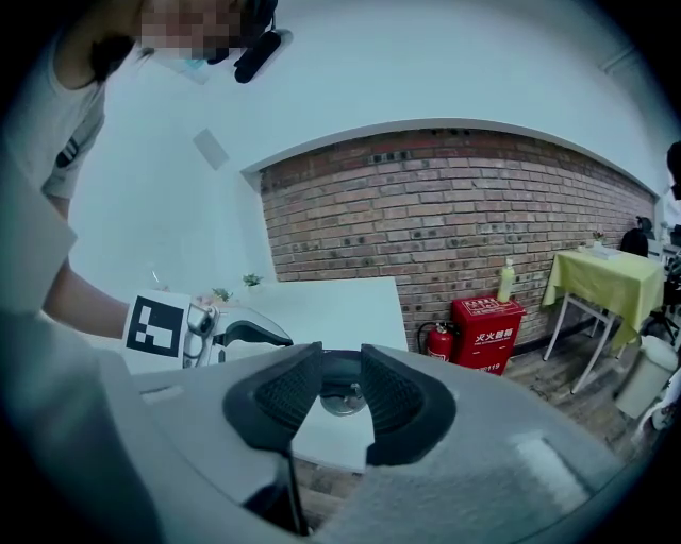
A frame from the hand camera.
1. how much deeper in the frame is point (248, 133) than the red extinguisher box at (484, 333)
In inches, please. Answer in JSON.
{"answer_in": 3.7}
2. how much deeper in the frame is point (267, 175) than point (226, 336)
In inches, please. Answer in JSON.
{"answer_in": 27.5}
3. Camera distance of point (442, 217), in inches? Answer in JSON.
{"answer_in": 27.8}
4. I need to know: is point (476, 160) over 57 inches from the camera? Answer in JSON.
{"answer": false}
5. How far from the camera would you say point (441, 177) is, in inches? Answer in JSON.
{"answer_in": 26.1}
